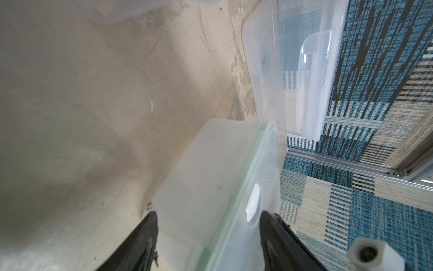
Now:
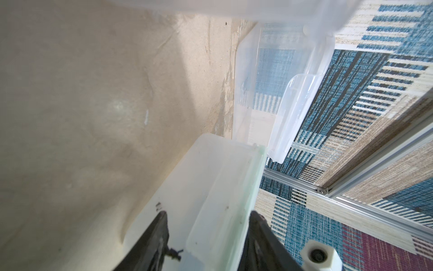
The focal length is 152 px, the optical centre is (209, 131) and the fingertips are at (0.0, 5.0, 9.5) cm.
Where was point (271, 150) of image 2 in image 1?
[302, 128]
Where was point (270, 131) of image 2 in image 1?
[295, 106]
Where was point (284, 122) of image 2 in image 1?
[308, 93]
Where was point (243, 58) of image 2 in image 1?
[253, 37]
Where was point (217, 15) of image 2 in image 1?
[206, 5]
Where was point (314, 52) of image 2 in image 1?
[325, 4]
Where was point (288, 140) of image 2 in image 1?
[318, 113]
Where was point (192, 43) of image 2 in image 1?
[185, 36]
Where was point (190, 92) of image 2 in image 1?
[193, 81]
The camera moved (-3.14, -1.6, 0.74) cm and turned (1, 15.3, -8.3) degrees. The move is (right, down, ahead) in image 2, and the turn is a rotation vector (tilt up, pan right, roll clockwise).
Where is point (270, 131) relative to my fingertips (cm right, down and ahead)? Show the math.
Match in image 1: (295, 106)
Lens distortion: small
With the camera's turn undone = (295, 106) rotated by (-1, -15.3, 8.3) degrees = (250, 120)
Parallax in x = 250 − 270 = -20 px
Pixels from centre = 250 − 209 = 41 px
Depth = (focal length × move right − pixels from centre × move ahead) / parallax = (152 × (-3.14) − 41 × 0.74) / (-20) = (-477.28 − 30.34) / (-20) = -507.62 / (-20) = 25.4 cm
Right of the camera = (x − centre x) × depth / focal length = (270 − 209) × 25.4 / 152 = 10.2 cm
Down from the camera = (y − centre y) × depth / focal length = (131 − 131) × 25.4 / 152 = 0.0 cm
Offset = (right, down, depth) − fingertips = (10.2, 0.0, 25.4) − (0.0, 5.0, 9.5) = (10.2, -5.0, 15.9) cm
Between the fingers? no
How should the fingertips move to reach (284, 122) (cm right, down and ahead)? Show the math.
Match in image 1: (308, 93)
Lens distortion: small
With the camera's turn undone = (308, 93) rotated by (-1, -15.3, 8.3) degrees = (261, 110)
Parallax in x = 261 − 284 = -23 px
Pixels from centre = 261 − 209 = 52 px
Depth = (focal length × move right − pixels from centre × move ahead) / parallax = (152 × (-3.14) − 52 × 0.74) / (-23) = (-477.28 − 38.48) / (-23) = -515.76 / (-23) = 22.4 cm
Right of the camera = (x − centre x) × depth / focal length = (284 − 209) × 22.4 / 152 = 11.1 cm
Down from the camera = (y − centre y) × depth / focal length = (122 − 131) × 22.4 / 152 = -1.3 cm
Offset = (right, down, depth) − fingertips = (11.1, -1.3, 22.4) − (0.0, 5.0, 9.5) = (11.1, -6.3, 12.9) cm
Between the fingers? no
